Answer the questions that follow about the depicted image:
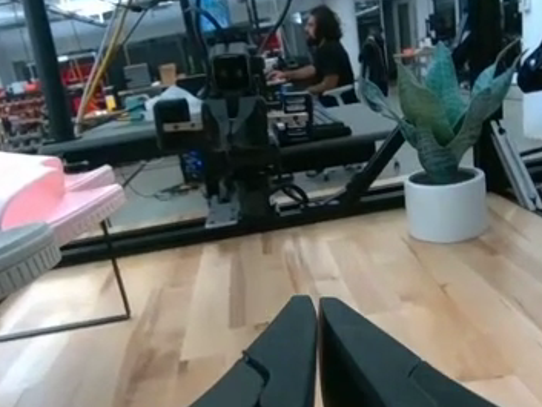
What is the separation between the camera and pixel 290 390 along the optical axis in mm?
64

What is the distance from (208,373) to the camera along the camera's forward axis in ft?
1.17

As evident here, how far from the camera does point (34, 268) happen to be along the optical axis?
277 millimetres

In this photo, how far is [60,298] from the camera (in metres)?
0.51

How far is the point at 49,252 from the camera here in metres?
0.29

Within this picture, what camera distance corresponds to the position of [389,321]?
0.39 metres

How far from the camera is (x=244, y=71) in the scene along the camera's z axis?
586 mm

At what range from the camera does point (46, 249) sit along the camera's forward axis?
29.0cm
